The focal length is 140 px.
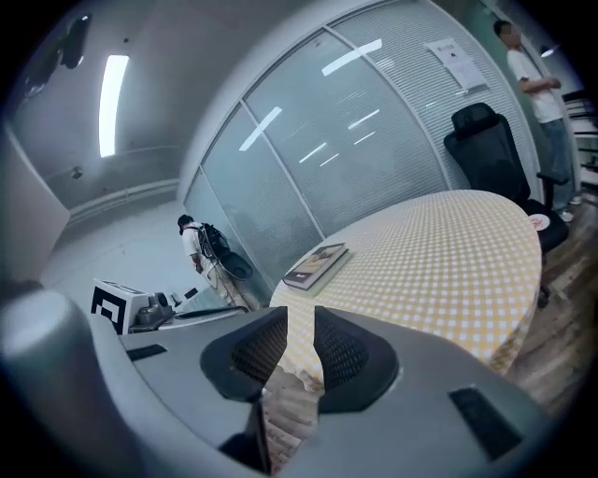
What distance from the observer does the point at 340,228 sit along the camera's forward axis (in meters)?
1.175

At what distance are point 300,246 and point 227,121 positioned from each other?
161.9 cm

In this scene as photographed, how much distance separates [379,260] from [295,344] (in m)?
0.330

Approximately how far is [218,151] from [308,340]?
199.4 centimetres

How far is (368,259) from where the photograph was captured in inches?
17.44

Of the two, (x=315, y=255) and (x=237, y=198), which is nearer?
(x=315, y=255)

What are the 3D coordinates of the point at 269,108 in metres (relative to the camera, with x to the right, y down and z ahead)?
(-0.274, -1.174, 1.001)

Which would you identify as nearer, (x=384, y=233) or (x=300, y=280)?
(x=300, y=280)

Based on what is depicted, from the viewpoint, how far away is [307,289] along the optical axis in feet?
1.366

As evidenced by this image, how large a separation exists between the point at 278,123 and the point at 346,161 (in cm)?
68.2

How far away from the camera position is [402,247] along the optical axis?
379 millimetres

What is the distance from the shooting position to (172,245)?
2.018 meters

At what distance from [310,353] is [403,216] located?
0.671 metres

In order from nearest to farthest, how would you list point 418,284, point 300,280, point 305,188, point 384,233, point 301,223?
point 418,284, point 300,280, point 384,233, point 305,188, point 301,223

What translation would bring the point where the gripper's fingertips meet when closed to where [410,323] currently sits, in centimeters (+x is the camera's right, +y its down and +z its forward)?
(18.8, 8.7, 6.9)

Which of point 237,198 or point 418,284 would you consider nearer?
point 418,284

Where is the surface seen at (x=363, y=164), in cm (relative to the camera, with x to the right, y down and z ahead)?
(46.6, -53.6, 91.2)

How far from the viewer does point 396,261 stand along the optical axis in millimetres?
340

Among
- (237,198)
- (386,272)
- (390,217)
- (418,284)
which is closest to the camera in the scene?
(418,284)

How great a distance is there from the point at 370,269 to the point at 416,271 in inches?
5.26

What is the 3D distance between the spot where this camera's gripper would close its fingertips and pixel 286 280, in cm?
41.4

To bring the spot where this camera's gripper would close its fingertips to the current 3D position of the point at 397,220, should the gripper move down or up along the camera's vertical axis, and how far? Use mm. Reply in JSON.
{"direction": "up", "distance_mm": 134}

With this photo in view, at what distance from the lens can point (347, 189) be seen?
40.79 inches

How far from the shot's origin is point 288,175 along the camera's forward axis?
46.71 inches

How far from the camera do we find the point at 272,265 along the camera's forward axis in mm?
1722

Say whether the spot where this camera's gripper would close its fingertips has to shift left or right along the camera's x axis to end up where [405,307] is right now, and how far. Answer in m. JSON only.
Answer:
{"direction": "right", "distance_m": 0.201}

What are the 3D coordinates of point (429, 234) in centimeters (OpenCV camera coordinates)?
(39.3, -1.1, 34.2)
